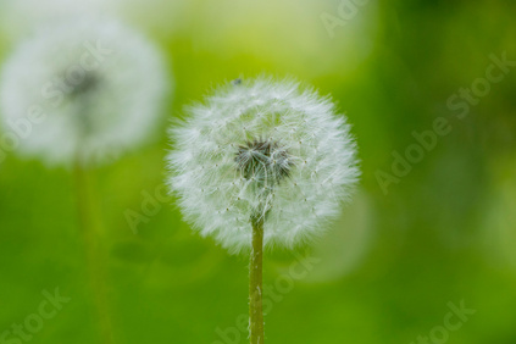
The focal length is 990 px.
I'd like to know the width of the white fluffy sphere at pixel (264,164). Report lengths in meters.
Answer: 0.043 meters
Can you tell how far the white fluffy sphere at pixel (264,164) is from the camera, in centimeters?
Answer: 22.1 centimeters
